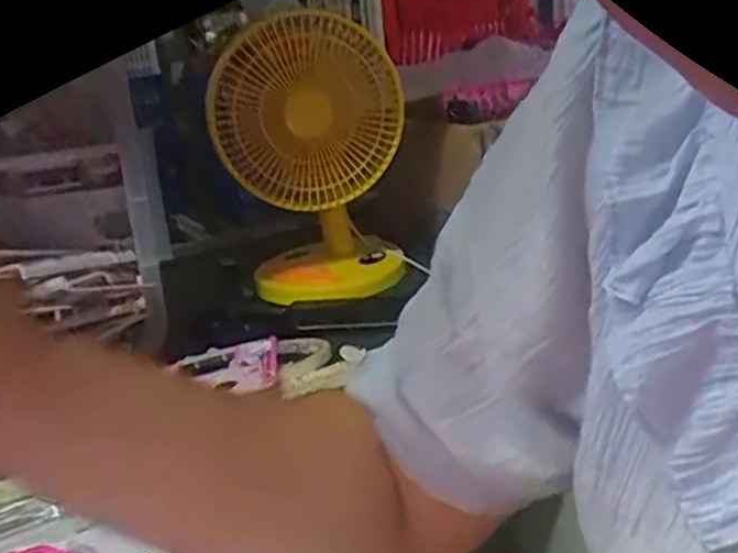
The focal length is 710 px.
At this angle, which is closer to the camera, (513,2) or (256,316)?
(256,316)

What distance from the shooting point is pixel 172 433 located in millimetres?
260

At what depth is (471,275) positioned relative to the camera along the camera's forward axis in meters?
0.31

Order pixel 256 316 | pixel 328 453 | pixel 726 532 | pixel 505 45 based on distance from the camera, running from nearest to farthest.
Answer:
pixel 726 532, pixel 328 453, pixel 256 316, pixel 505 45

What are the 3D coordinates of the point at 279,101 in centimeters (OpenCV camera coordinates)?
(-10.1, -19.8, 80.4)

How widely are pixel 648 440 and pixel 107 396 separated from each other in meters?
0.19

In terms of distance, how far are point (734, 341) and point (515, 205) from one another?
0.332ft

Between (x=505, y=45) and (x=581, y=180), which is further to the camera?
(x=505, y=45)

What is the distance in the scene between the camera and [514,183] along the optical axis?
0.973ft

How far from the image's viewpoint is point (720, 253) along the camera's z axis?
0.23m

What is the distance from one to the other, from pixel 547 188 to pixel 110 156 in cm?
63.7

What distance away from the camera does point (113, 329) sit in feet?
2.45

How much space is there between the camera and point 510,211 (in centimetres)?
29.7

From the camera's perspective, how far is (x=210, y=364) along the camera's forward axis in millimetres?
707

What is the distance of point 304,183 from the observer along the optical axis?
82.8 cm

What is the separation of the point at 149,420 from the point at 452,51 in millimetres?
2201

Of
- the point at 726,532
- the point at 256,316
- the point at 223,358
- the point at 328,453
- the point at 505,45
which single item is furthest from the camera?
the point at 505,45

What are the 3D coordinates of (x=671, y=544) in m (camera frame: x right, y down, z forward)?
(0.110, 0.098, 0.261)

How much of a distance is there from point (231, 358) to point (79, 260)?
0.17 metres

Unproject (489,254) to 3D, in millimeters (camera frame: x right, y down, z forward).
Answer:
(51, -9, 303)

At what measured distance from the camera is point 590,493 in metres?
0.29

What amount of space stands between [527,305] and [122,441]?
16.0cm

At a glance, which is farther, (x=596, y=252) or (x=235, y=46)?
(x=235, y=46)
